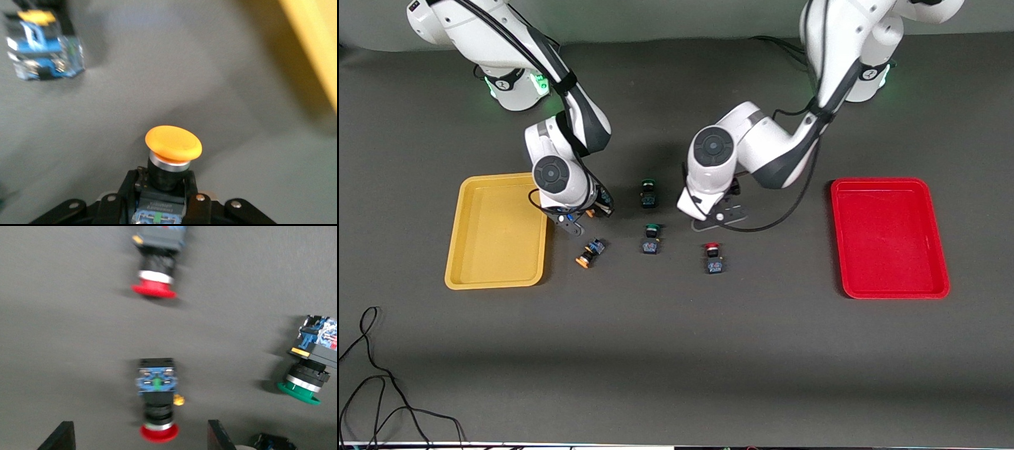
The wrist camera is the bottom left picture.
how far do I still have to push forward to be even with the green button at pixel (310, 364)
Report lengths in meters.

~0.046 meters.

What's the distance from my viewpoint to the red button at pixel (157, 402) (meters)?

~0.208 meters.

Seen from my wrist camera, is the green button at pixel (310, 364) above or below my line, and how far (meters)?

Up by 0.045 meters.

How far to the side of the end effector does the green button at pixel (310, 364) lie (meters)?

Right by 0.151 meters.

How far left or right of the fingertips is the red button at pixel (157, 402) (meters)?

Right by 0.012 meters.

